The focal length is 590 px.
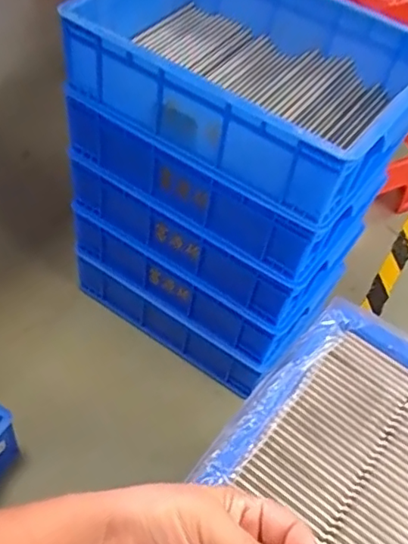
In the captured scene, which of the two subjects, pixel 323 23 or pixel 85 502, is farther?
pixel 323 23

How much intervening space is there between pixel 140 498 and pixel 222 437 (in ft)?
0.603

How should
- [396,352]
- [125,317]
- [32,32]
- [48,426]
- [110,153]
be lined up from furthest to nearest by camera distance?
[32,32], [125,317], [48,426], [110,153], [396,352]

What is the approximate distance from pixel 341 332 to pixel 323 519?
0.630 ft

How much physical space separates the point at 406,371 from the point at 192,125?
0.377 metres

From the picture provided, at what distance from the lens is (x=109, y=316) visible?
1.048 metres

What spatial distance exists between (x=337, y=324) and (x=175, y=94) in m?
0.328

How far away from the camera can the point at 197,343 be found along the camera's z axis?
0.987 metres

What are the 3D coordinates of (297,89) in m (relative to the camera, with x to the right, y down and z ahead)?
(0.135, -0.262, 0.894)

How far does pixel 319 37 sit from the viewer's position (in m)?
0.877

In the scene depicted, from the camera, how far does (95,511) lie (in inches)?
12.23

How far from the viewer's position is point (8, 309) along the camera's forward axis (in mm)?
1038

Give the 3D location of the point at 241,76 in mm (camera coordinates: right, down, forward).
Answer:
(54, -280, 888)

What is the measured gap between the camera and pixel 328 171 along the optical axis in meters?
0.649

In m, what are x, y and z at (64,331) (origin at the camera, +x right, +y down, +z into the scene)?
(-0.248, 0.105, 1.027)

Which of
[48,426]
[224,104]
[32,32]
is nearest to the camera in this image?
[224,104]

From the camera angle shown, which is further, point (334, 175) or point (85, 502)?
point (334, 175)

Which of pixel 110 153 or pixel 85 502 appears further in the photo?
pixel 110 153

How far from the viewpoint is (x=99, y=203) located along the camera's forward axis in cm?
91.5

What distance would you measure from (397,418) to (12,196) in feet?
2.992

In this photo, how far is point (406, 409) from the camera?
572mm

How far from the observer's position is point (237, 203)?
2.469ft

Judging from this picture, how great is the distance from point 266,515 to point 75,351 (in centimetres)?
73.6
